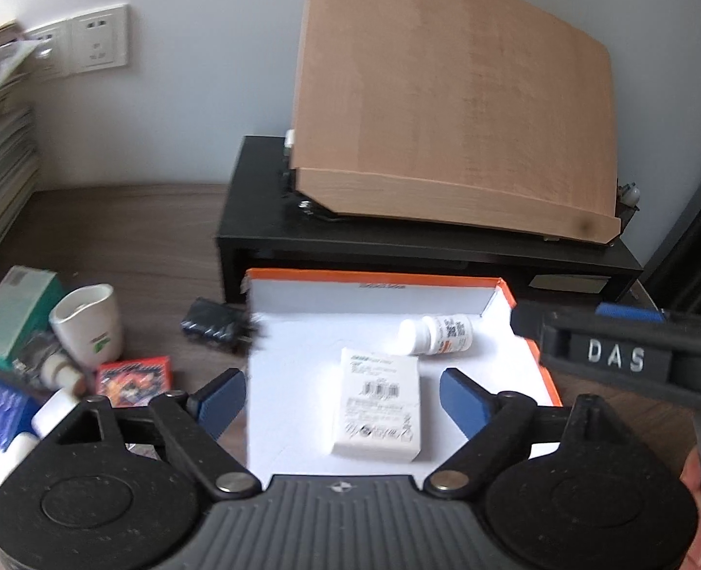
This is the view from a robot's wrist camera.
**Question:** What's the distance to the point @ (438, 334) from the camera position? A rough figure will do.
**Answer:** It's roughly 11 inches from the lens.

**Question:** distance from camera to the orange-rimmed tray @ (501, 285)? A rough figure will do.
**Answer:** I'd say 12 inches.

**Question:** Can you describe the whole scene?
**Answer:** A black gripper with blue pads reaches over a wooden-looking desk, where a shallow white tray with an orange rim holds a small white box and a white bottle lying on its side. To the left are a white cup, a red packet, a black bundle and other small items. Behind the tray, a large piece of brown cardboard leans on a low black stand against a pale wall.

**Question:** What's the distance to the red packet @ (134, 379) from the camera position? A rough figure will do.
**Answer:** Around 9 inches.

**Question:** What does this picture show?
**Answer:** A black gripper is held over a cluttered desk, facing an orange-rimmed white tray with a small box and a bottle in it.

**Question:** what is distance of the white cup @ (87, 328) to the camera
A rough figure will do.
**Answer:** It's roughly 8 inches from the lens.

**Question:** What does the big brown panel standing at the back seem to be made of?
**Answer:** It seems to be made of cardboard.

